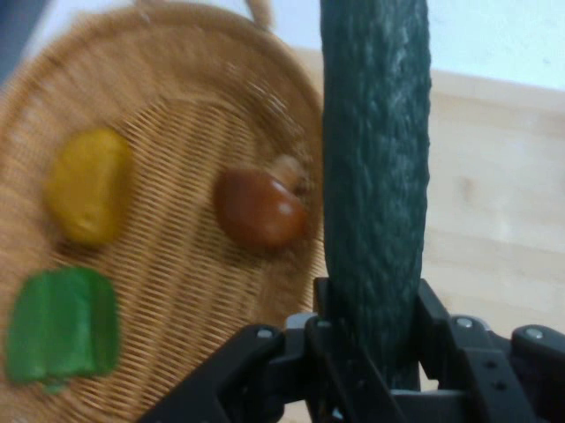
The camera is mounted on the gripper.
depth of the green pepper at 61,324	37 centimeters
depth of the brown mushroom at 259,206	37 centimeters
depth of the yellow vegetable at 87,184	40 centimeters
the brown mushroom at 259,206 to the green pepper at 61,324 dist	16 centimeters
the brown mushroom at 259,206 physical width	6 centimeters
